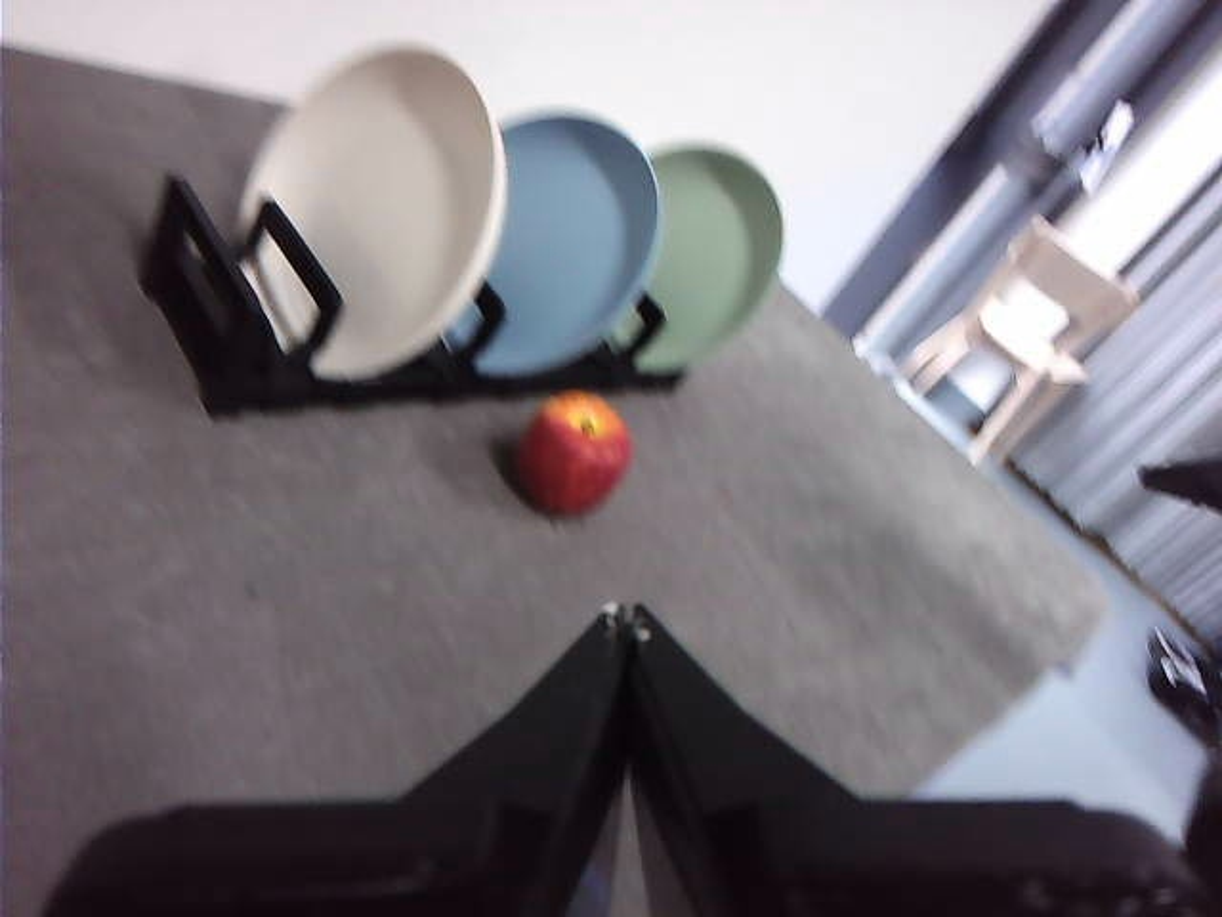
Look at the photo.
Operator: Grasp planning: width of the apple?
Robot: Close to 2.6 inches.
Operator: please estimate depth for the apple
Robot: Roughly 20.1 inches from the viewpoint.
Operator: camera to the plate rack distance pls
Robot: Somewhere near 19.1 inches.
